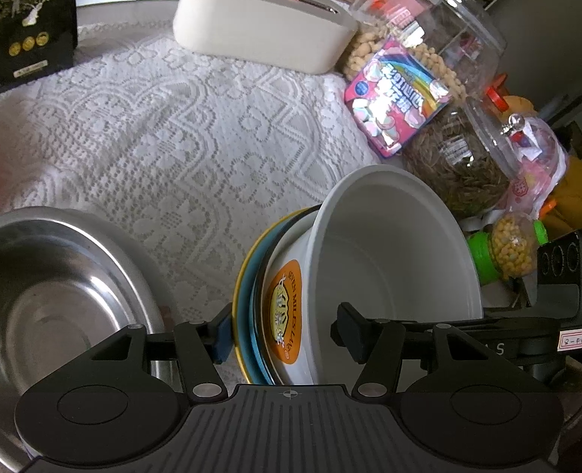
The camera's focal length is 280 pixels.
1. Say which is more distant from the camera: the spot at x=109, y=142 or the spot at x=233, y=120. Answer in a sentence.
Looking at the spot at x=109, y=142 and the spot at x=233, y=120, the one further back is the spot at x=233, y=120.
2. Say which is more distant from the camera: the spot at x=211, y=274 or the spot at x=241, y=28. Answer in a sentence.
Looking at the spot at x=211, y=274 and the spot at x=241, y=28, the one further back is the spot at x=241, y=28.
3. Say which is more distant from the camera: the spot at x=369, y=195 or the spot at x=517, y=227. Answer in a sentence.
Looking at the spot at x=369, y=195 and the spot at x=517, y=227, the one further back is the spot at x=517, y=227.
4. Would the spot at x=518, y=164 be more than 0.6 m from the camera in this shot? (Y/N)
N
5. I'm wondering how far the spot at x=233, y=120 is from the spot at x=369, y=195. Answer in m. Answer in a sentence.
The segment joining the spot at x=369, y=195 and the spot at x=233, y=120 has a length of 0.192 m.
